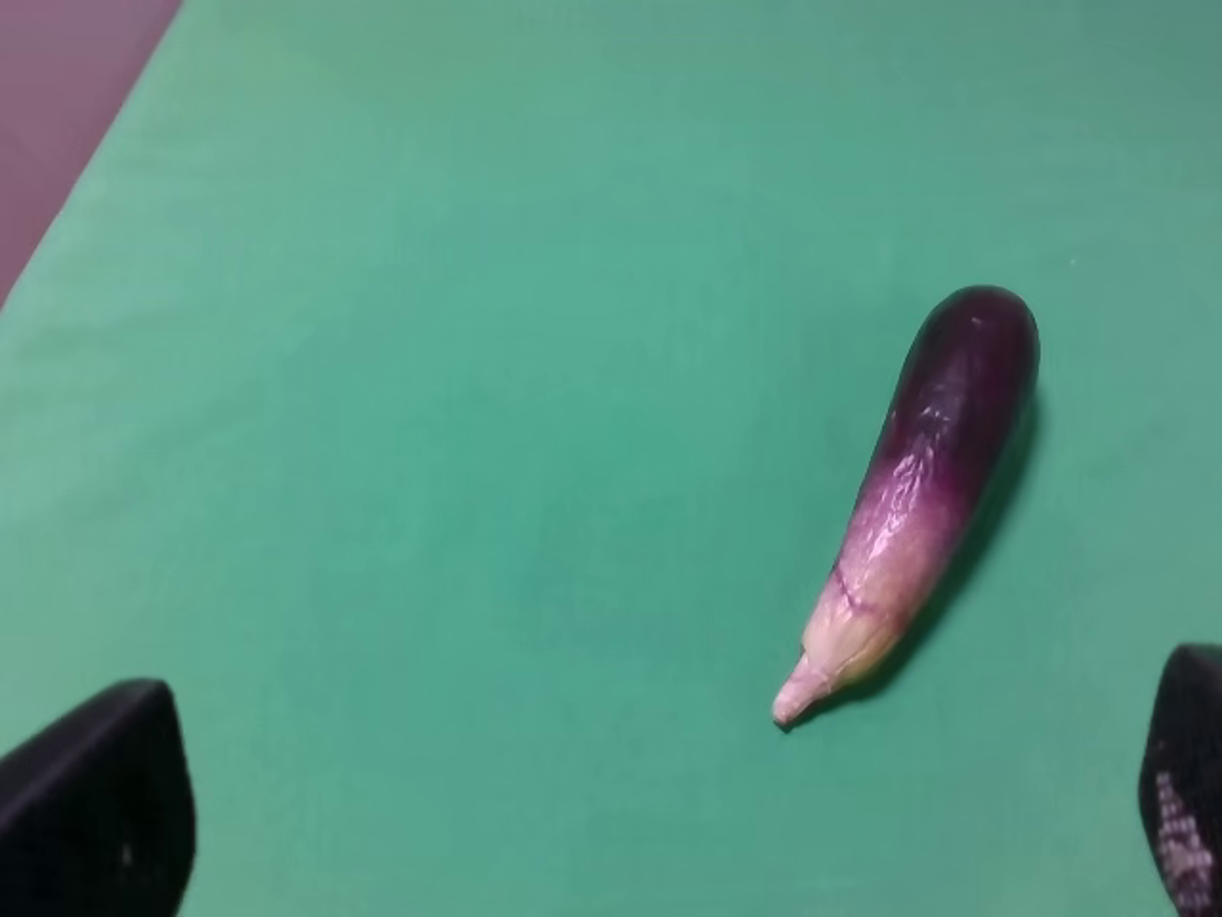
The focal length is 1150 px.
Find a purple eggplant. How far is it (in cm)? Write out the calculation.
Location: (921, 491)
Edges: (858, 493), (963, 539)
Size in the image = √((963 - 858)² + (539 - 493)²) = 115 px
True size ≈ 3.4 cm
Depth = focal length × true size / size in the image = 1150 × 3.4 / 115 = 34.0 cm
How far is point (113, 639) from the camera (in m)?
0.352
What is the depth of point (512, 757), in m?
0.341
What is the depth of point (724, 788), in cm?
34.0
